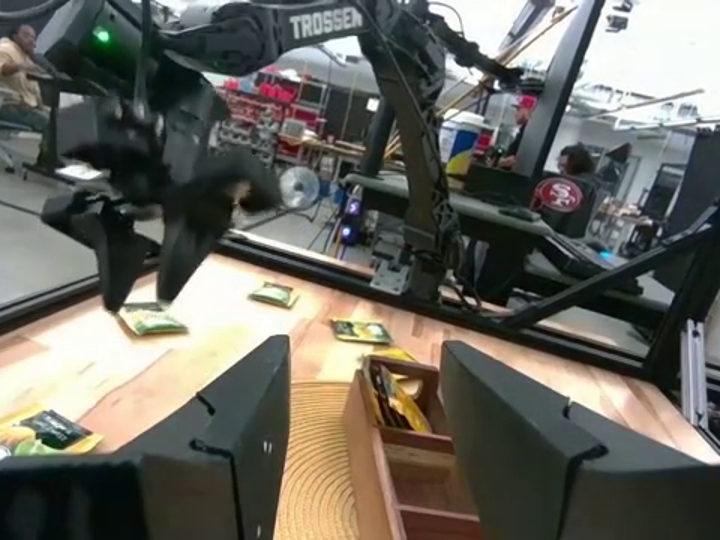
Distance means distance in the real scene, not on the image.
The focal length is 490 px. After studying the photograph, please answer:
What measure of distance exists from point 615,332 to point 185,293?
27.07 inches

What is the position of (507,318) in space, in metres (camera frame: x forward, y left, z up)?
(0.742, -0.219, -0.073)

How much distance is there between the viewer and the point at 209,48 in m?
0.364

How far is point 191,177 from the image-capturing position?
1.064 feet

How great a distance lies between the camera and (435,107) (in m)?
0.599

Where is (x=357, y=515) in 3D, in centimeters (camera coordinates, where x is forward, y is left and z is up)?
(33.2, 0.2, -16.9)

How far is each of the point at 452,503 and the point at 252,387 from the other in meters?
0.328

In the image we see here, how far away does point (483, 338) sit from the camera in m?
0.708

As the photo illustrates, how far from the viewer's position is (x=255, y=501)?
7.2 centimetres

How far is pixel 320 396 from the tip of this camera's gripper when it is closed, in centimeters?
35.9

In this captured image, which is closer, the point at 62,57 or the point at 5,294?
the point at 62,57

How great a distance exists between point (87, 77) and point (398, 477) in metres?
0.352

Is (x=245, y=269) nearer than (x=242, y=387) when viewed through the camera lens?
No

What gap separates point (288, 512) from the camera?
0.318 metres

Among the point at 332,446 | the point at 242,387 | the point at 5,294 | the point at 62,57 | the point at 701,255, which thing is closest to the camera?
the point at 242,387

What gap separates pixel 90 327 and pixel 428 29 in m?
0.480

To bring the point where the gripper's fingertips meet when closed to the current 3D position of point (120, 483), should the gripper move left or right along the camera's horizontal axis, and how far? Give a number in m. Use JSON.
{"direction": "left", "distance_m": 0.020}

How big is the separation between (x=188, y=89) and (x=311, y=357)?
0.961ft

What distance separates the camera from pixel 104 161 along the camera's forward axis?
0.315m

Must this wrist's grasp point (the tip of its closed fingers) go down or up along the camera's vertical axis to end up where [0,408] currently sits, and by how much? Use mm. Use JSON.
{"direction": "down", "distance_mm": 80}

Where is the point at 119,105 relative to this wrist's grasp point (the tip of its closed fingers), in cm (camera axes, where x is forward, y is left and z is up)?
(20.2, 16.3, 12.9)

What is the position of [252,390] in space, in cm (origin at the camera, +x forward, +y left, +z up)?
(7.6, 1.7, -1.9)

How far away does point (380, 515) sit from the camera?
0.290 meters

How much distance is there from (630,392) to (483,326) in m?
0.203

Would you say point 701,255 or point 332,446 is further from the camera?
point 701,255

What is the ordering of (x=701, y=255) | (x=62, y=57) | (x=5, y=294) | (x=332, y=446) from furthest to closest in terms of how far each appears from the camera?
(x=5, y=294) > (x=701, y=255) > (x=332, y=446) > (x=62, y=57)

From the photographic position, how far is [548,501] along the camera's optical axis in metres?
0.067
